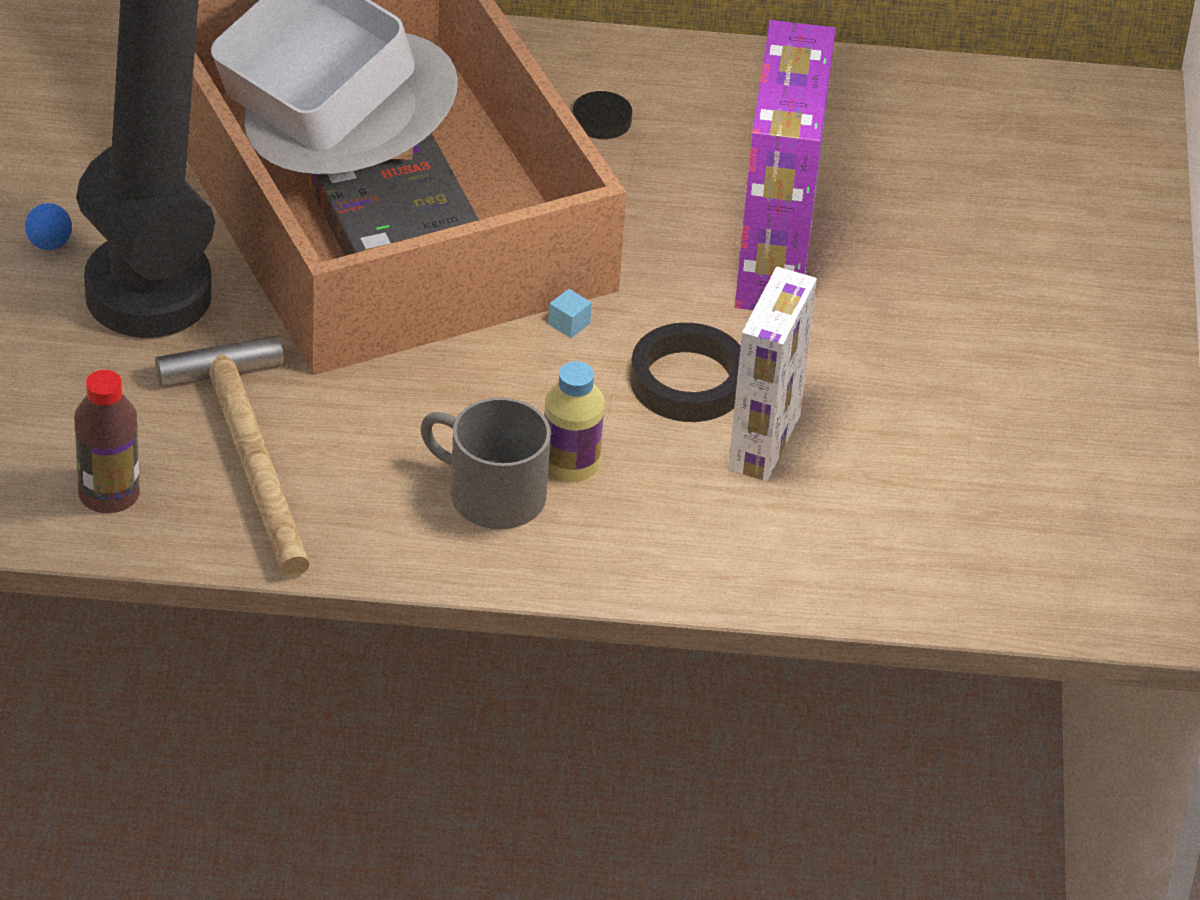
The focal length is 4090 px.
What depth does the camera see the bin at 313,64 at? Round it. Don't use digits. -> Three hundred seventy-nine centimetres.
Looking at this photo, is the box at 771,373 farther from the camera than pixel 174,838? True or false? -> False.
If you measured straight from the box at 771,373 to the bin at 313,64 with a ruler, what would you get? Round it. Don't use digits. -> Sixty centimetres.
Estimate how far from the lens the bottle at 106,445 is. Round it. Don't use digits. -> Three hundred forty-four centimetres.
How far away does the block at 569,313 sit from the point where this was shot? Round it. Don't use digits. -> Three hundred sixty-six centimetres.
